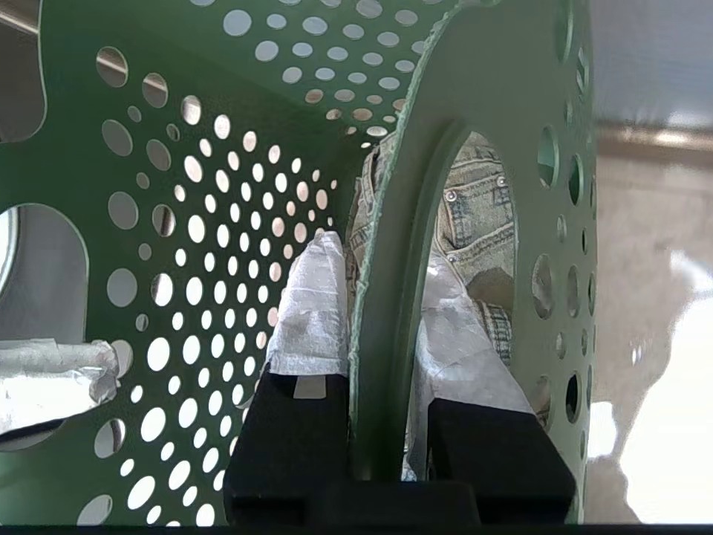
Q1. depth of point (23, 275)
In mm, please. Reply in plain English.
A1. Seen from the camera, point (23, 275) lies at a depth of 728 mm.

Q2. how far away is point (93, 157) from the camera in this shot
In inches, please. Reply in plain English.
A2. The estimated depth of point (93, 157) from the camera is 8.2 in.

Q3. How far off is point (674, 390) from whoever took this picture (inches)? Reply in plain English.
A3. The camera is separated from point (674, 390) by 22.8 in.

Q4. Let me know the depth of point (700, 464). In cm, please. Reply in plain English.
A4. The estimated depth of point (700, 464) from the camera is 56.3 cm.

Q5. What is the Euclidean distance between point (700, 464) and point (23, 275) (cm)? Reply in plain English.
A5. Point (700, 464) and point (23, 275) sit about 96.3 cm from each other.

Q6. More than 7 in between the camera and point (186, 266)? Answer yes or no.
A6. yes

